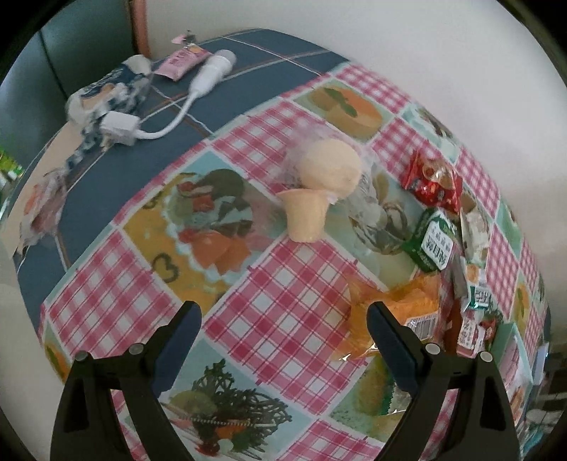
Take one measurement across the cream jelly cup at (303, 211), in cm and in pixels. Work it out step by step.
Physical size ≈ 4.1 cm
Edges: (303, 188), (303, 242)
Size in the image = 242 − 188 = 54 px
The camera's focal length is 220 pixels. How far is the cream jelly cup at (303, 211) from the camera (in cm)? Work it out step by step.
Distance from the camera = focal length × physical size / size in the image = 220 × 4.1 / 54 = 16.7 cm
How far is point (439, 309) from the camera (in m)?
0.181
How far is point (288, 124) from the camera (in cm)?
22.4
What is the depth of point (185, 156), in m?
0.192
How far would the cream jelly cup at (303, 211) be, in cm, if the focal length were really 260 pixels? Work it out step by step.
Distance from the camera = focal length × physical size / size in the image = 260 × 4.1 / 54 = 19.7 cm
